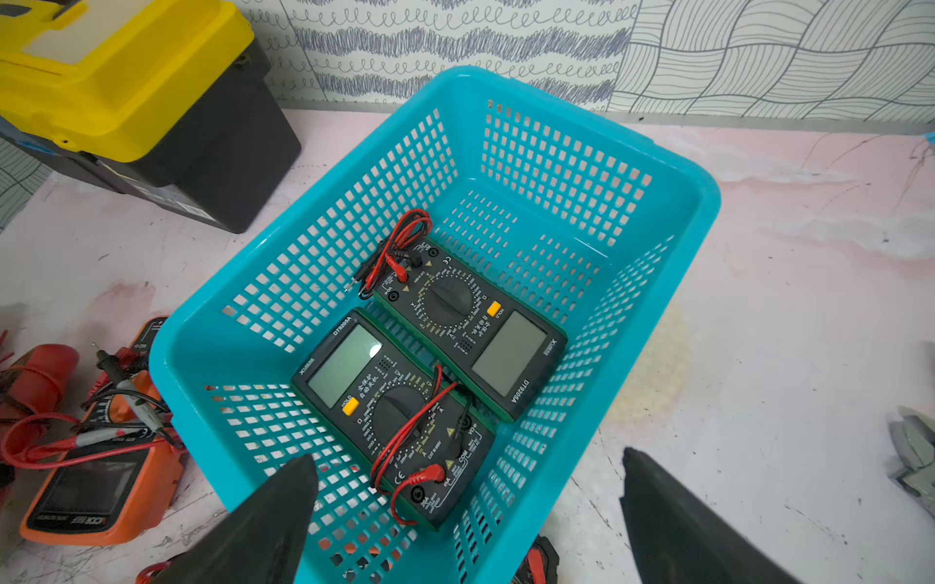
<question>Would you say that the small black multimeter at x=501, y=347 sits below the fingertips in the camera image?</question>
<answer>No.</answer>
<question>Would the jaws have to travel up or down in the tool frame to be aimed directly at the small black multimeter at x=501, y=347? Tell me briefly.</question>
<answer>The gripper should go down.</answer>
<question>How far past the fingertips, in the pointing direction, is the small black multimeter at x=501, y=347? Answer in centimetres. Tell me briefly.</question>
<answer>Close to 16.6 cm.</answer>
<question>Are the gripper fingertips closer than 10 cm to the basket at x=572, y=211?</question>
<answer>No</answer>
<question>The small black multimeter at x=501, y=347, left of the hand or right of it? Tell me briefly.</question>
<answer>It's right for the small black multimeter at x=501, y=347.</answer>
